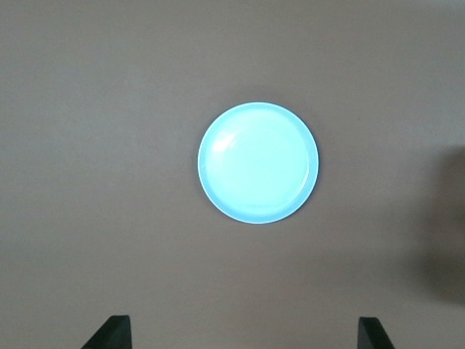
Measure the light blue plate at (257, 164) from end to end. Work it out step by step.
Actual size ~ 18.6 cm
Edges: (258, 102), (258, 223)
Apparent size = 223 - 102 = 121 px
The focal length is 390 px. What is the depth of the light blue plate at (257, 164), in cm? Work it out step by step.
Distance = focal length * actual size / apparent size = 390 * 18.6 / 121 = 60.0 cm
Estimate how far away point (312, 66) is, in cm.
60.1
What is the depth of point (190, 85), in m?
0.604
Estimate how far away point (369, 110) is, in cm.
60.5
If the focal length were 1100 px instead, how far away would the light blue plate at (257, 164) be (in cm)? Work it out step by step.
Distance = focal length * actual size / apparent size = 1100 * 18.6 / 121 = 169.1 cm
